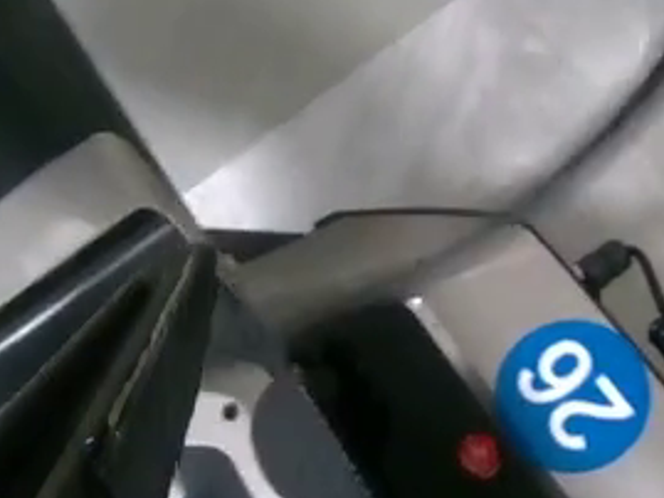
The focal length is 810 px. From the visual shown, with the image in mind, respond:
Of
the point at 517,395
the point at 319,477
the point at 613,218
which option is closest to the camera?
the point at 319,477

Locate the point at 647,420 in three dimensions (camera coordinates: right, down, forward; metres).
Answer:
(0.209, 0.113, 0.503)

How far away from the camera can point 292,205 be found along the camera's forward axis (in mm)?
946

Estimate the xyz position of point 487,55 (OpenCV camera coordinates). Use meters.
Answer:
(0.178, -0.220, 0.909)

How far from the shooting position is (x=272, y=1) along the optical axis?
821mm

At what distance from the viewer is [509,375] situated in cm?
53.9

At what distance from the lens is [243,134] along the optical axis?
0.944 meters

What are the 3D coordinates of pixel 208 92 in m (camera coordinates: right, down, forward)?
(-0.122, -0.161, 0.873)

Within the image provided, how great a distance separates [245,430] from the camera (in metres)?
0.367

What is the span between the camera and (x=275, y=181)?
37.96 inches

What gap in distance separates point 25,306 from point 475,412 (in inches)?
11.53

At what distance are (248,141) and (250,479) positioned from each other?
63.7cm

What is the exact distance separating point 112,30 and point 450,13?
378mm

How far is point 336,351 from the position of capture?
23.93 inches

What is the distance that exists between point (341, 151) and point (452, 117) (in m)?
0.134

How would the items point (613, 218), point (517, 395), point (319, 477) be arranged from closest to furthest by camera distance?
1. point (319, 477)
2. point (517, 395)
3. point (613, 218)

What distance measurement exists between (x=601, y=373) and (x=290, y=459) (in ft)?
0.832

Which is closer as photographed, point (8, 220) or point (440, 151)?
point (8, 220)

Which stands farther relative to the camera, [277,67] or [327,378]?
[277,67]

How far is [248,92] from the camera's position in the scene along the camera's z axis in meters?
0.898

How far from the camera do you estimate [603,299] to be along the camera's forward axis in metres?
0.595

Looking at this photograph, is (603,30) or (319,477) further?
(603,30)

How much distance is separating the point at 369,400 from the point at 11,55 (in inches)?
12.18
